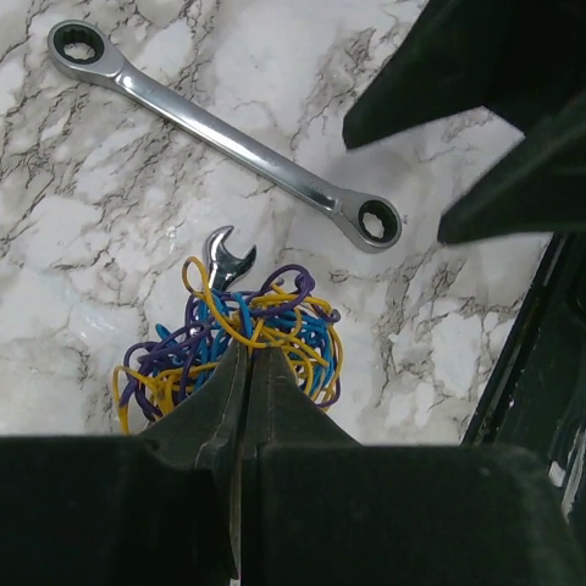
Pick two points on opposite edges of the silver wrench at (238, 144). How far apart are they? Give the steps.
Actual span ≈ 23.1 cm
Edges: (50, 33), (397, 239)
Apparent span = √((397 − 50)² + (239 − 33)²) = 404 px
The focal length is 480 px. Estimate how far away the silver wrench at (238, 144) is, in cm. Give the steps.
Depth = focal length × actual span / apparent span = 480 × 23.1 / 404 = 27.4 cm
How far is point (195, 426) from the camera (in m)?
0.084
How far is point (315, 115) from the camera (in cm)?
31.9
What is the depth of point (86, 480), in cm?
3.2
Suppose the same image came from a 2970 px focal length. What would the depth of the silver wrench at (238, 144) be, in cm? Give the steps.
Depth = focal length × actual span / apparent span = 2970 × 23.1 / 404 = 169.8 cm
